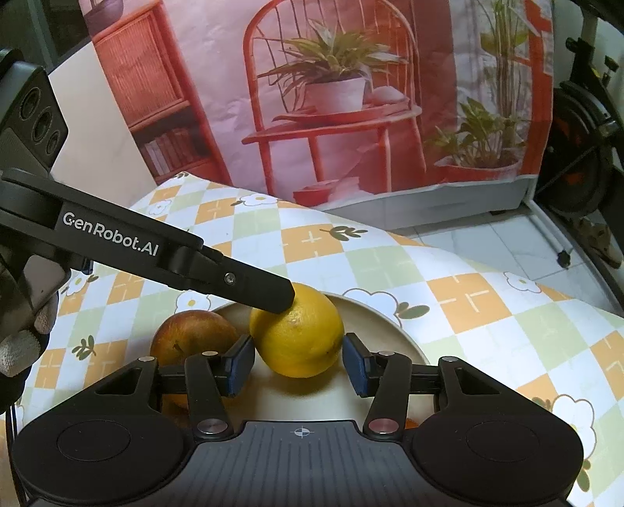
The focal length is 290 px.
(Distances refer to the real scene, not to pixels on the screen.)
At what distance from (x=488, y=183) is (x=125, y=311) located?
99.8 centimetres

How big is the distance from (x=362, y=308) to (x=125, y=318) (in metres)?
0.239

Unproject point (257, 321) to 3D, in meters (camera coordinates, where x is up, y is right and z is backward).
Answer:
(-0.024, -0.020, -0.139)

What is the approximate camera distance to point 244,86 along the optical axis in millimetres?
562

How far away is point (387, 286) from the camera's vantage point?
0.743ft

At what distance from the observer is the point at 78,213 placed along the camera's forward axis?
0.222 ft

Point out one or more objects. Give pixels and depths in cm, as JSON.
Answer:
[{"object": "checked tablecloth", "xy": [468, 304], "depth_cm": 19.6}, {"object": "plate", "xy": [382, 324], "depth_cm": 17.2}, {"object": "red-brown apple", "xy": [191, 335], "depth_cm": 15.4}, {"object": "printed backdrop", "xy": [332, 98], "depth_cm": 59.8}, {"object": "lemon", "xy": [300, 332], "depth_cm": 13.2}]

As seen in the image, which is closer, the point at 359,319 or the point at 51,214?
the point at 51,214

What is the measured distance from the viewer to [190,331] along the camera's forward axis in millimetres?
156

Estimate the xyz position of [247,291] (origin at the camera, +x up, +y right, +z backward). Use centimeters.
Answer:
(-0.9, -2.3, -13.0)

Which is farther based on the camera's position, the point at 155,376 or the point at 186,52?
the point at 186,52

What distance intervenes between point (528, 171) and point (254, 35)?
3.056 ft

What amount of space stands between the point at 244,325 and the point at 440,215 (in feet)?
2.901

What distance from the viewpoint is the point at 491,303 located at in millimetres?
190

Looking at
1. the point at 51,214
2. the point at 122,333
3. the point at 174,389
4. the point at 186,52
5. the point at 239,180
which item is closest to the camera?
the point at 51,214

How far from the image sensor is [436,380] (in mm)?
84

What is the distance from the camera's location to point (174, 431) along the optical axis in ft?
0.168

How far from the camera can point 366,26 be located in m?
0.465
